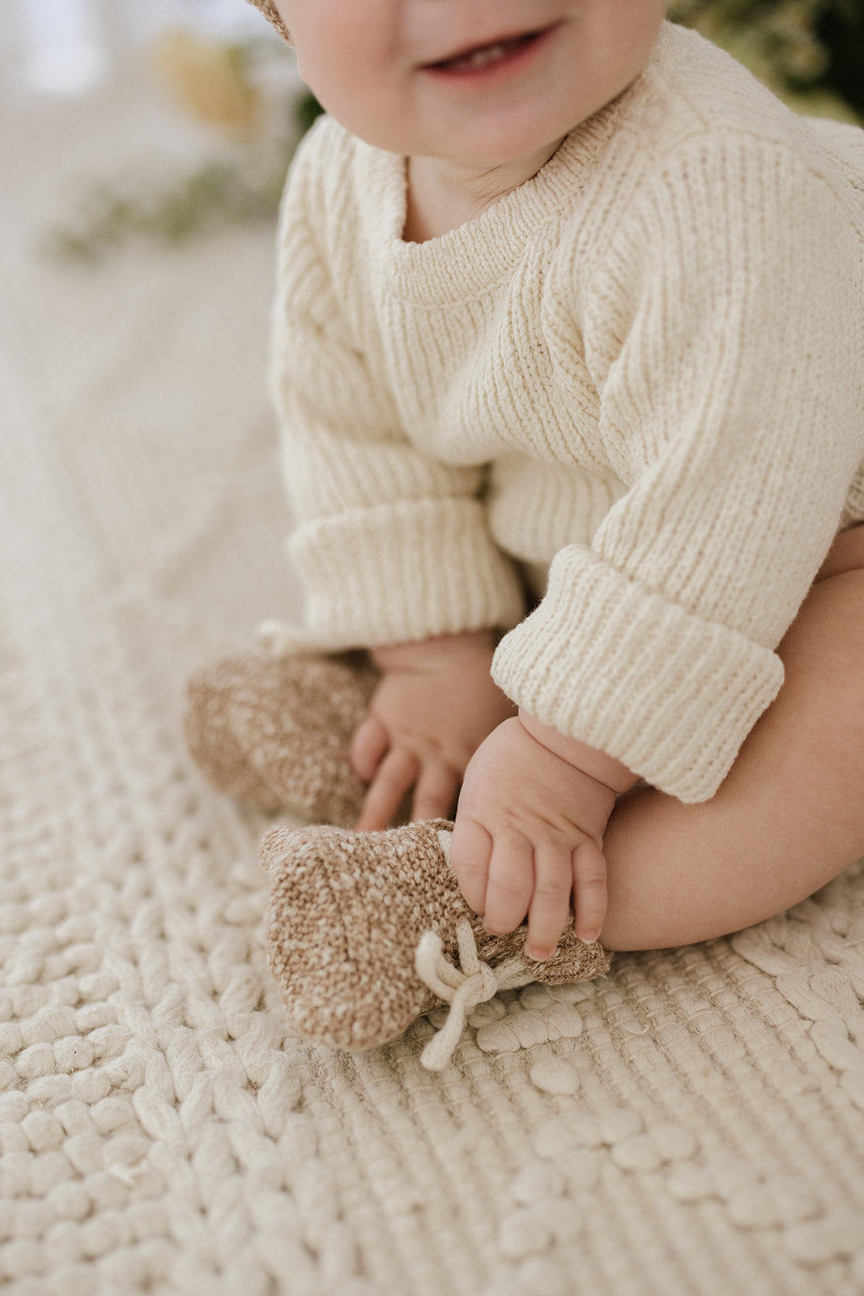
<question>What's the range from the camera to the cream yarn tie at (461, 985)? Roughly is fine.</question>
<answer>51cm.</answer>
<question>Say how far the sweater neckline at (495, 226) is from the knit sleeve at (362, 453). Roughly is fine.</question>
<answer>13cm.</answer>
<question>Estimate, in the real 3D scene, the distance from the sweater ribbed cuff at (637, 675) to the cream yarn tie at (461, 985). Roughly is fine.</question>
<answer>11cm.</answer>
<question>Based on this photo, what's the distance between the spot at pixel (63, 941) and the spot at pixel (446, 606)? Roughly is fine.</question>
<answer>18cm.</answer>
<question>Could you estimate how far the spot at pixel (484, 590) is from the camera? Roughly is fine.</question>
<answer>63cm.</answer>
